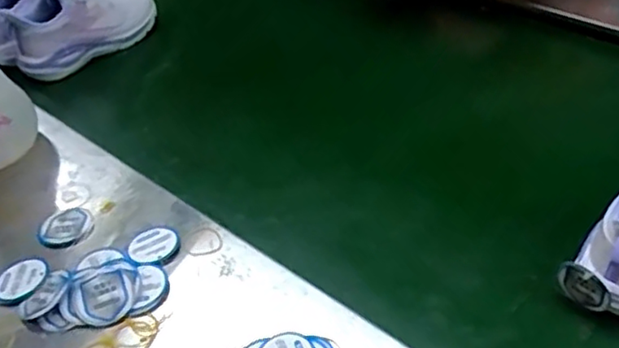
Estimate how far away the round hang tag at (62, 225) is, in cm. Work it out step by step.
Opposite edges: (38, 238), (93, 220)
Actual size: about 5.6 cm
Apparent size = sqrt((93 - 38)^2 + (238 - 220)^2) = 58 px
Focal length: about 630 px
Depth = focal length * actual size / apparent size = 630 * 5.6 / 58 = 60.8 cm
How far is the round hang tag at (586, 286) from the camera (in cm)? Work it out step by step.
Opposite edges: (557, 273), (607, 309)
Actual size: about 5.3 cm
Apparent size = sqrt((607 - 557)^2 + (309 - 273)^2) = 62 px
Depth = focal length * actual size / apparent size = 630 * 5.3 / 62 = 53.9 cm
